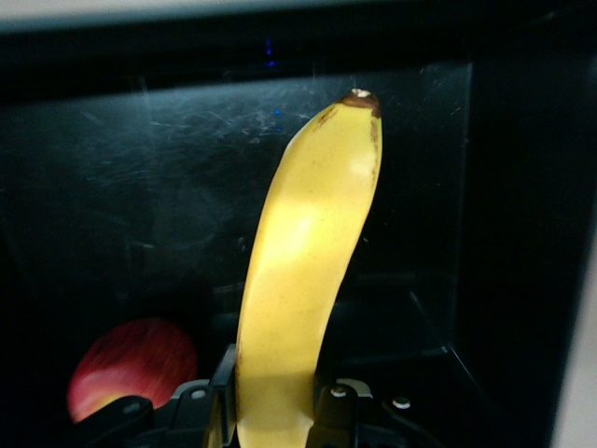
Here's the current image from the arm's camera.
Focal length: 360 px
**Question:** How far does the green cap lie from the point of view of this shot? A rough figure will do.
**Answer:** green cap not found

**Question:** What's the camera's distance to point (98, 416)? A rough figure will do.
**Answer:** 4 in

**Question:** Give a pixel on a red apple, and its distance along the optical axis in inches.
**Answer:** (131, 369), 8 in

